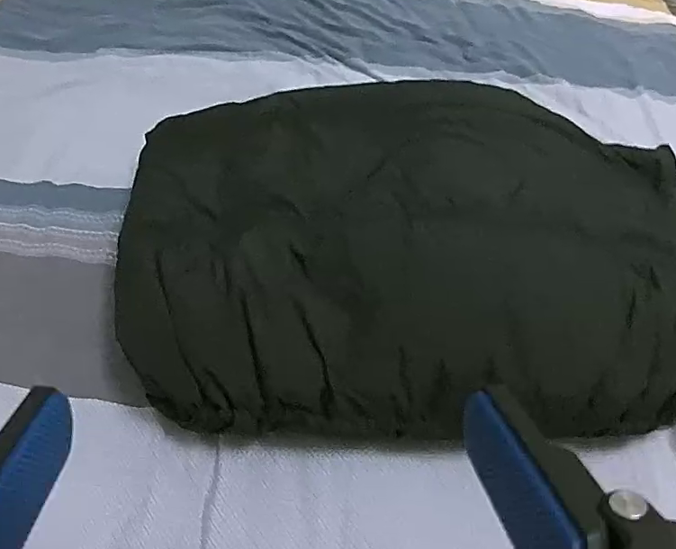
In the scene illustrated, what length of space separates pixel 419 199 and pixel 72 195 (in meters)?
0.382

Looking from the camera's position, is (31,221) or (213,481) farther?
(31,221)

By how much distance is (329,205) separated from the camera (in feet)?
1.446

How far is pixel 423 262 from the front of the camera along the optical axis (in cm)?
40.6

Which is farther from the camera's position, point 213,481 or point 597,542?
point 213,481

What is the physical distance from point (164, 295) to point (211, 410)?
0.095m

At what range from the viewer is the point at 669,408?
0.396m

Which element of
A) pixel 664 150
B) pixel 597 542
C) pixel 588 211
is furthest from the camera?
pixel 664 150

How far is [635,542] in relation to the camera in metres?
0.072

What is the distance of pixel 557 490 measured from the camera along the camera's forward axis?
0.280ft

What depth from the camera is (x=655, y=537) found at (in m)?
0.072

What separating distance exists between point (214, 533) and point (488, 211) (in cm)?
32.5

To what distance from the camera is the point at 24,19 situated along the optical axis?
2.673 ft

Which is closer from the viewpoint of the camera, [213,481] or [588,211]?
[213,481]

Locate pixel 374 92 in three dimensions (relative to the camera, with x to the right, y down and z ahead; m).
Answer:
(0.038, -0.173, 0.512)

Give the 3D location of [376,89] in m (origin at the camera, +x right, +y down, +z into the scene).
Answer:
(0.040, -0.176, 0.513)

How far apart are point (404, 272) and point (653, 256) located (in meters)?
0.260

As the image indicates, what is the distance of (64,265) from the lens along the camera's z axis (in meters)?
0.505

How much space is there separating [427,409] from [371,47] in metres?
0.610

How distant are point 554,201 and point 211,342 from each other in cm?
30.6

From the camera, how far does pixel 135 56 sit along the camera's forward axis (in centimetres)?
75.6

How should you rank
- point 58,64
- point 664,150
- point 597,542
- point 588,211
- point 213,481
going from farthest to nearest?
point 58,64, point 664,150, point 588,211, point 213,481, point 597,542

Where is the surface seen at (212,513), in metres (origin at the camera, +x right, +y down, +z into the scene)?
(-0.088, 0.179, 0.378)
